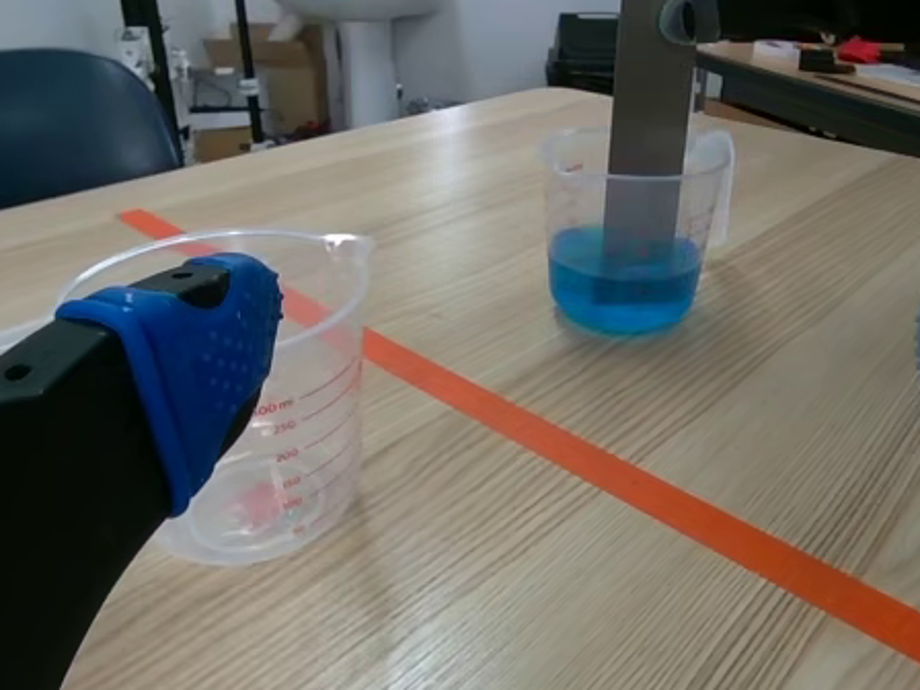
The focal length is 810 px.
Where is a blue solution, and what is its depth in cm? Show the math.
Location: (641, 294)
Endpoints: (549, 272), (694, 293)
Span in the image = sqrt((694 - 549)^2 + (293 - 272)^2) = 147 px
True span: about 7.3 cm
Depth = focal length * true span / span in the image = 810 * 7.3 / 147 = 40.2 cm
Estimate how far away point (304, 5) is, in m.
2.363
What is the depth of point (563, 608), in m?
0.248
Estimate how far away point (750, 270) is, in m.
0.486
